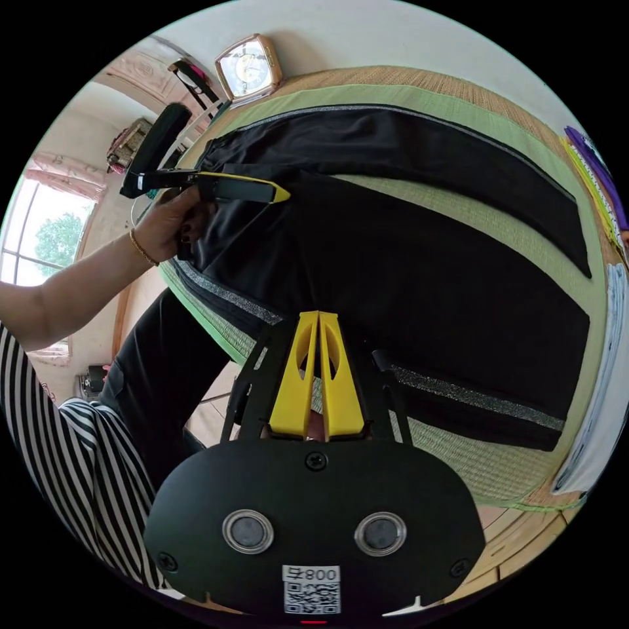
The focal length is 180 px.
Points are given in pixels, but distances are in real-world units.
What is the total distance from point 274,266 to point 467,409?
0.22 metres

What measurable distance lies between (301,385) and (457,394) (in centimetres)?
13.0

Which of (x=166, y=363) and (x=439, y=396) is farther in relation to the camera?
(x=166, y=363)

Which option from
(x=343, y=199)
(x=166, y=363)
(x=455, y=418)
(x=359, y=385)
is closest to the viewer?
(x=359, y=385)

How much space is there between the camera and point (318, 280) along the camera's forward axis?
16.4 centimetres

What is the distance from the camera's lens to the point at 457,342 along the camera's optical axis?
123 mm

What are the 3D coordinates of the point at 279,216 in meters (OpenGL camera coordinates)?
(-0.042, 0.121, -0.191)

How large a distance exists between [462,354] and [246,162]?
416mm

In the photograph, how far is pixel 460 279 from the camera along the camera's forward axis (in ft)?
0.42

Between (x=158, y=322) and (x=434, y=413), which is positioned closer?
(x=434, y=413)

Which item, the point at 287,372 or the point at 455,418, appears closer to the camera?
the point at 287,372

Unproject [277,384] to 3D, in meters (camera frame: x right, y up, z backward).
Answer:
(-0.016, -0.027, -0.074)

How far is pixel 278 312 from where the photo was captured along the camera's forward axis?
0.17 m

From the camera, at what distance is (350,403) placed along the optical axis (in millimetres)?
68

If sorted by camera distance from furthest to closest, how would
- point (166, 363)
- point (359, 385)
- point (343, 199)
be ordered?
point (166, 363)
point (343, 199)
point (359, 385)

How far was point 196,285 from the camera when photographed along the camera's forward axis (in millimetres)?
220

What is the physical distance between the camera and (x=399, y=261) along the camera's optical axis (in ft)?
0.49

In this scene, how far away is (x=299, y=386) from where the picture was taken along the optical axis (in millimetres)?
73

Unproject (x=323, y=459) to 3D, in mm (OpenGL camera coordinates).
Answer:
(2, -41, -46)

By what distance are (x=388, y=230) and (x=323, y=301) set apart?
93 millimetres

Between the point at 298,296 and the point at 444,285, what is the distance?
5.16 inches

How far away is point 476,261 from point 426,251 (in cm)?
5.1

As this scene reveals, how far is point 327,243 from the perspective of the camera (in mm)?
168
